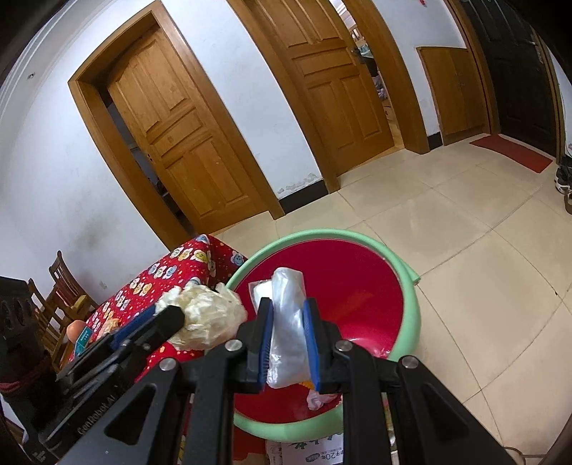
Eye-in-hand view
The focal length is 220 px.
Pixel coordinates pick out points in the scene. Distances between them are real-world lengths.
Measured point to point, the spot at pixel [383, 132] and the spot at pixel [154, 124] are 6.5 ft apart.
Measured point to point, the spot at pixel [461, 161] and the spot at pixel [249, 186] are 5.5 ft apart.
Measured point to point, the spot at pixel [207, 255] and the spot at pixel [170, 126] are 5.2 ft apart.
The spot at pixel [154, 124] has a depth from the camera of 4.4 ft.
Of the spot at pixel [207, 255] and the spot at pixel [247, 279], the shallower in depth is the spot at pixel [247, 279].
The spot at pixel [249, 186] is at a depth of 5.5 ft.
